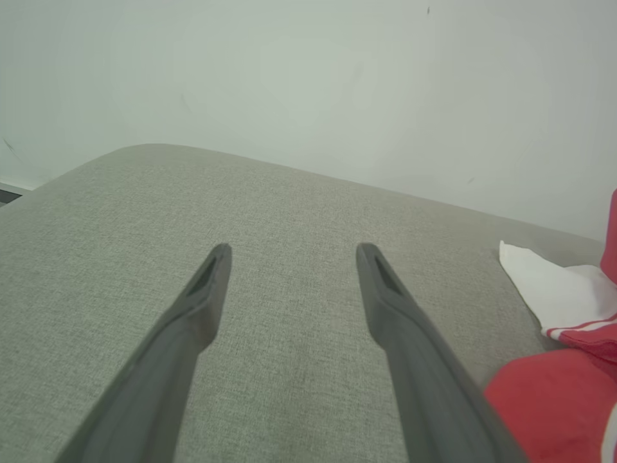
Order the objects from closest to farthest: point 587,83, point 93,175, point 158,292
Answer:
point 158,292, point 93,175, point 587,83

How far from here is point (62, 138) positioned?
26.10 inches

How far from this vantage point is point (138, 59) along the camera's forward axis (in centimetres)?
57.3

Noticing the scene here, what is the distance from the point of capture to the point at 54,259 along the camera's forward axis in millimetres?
230

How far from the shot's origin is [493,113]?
564 millimetres

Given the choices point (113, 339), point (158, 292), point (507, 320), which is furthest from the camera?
point (507, 320)

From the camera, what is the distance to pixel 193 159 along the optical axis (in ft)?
1.41

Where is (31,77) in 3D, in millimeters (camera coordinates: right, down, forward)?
(-581, -326, 607)

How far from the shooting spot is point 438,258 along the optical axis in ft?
1.04

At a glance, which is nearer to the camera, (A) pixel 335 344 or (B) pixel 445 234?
(A) pixel 335 344

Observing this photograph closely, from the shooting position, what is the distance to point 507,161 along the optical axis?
59.8 centimetres

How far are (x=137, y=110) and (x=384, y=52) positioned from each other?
484 millimetres

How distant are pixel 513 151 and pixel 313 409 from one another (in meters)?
0.61

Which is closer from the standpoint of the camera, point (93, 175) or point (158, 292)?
point (158, 292)

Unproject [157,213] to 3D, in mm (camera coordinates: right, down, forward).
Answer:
(-149, -18, 299)

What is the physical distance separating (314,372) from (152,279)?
0.14m

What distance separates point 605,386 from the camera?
0.635 feet

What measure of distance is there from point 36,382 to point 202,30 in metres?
0.59

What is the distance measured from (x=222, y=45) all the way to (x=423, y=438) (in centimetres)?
64.1

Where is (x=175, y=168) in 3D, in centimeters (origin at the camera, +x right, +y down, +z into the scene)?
(-17.2, -8.1, 39.4)

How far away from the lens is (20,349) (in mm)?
169

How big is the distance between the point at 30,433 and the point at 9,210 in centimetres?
24.5

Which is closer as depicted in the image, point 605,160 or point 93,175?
point 93,175
